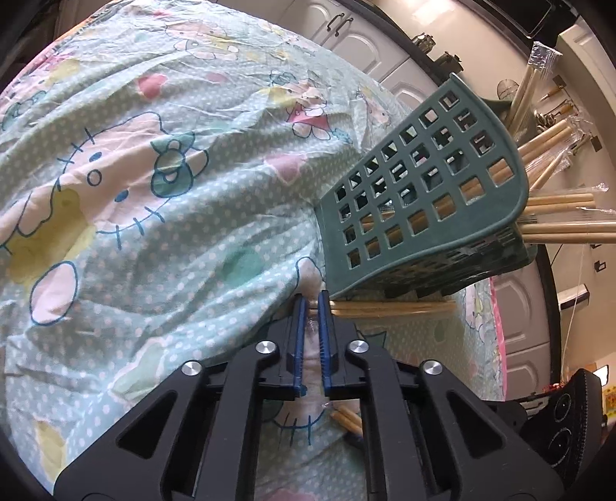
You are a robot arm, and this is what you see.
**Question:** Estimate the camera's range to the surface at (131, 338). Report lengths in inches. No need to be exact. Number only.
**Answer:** 3

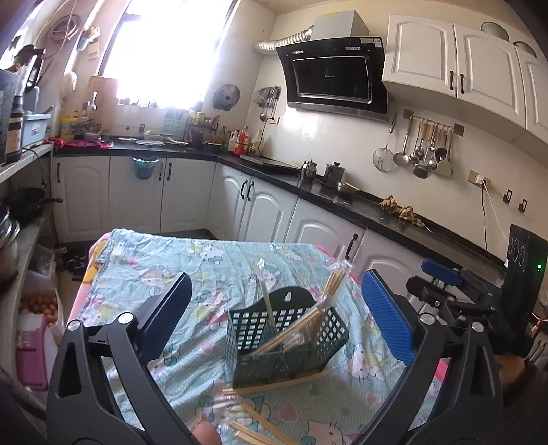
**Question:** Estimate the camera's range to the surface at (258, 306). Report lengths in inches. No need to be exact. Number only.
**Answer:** 11

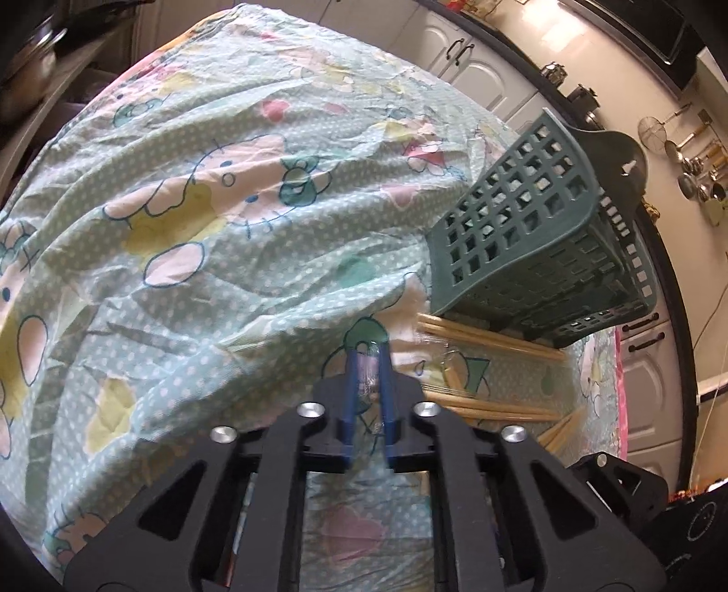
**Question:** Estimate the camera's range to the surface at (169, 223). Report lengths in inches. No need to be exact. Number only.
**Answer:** 4

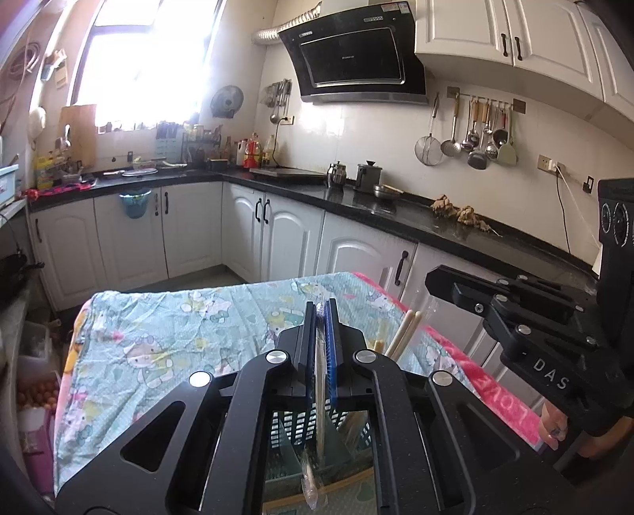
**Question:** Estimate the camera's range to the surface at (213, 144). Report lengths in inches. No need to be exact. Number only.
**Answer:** 67

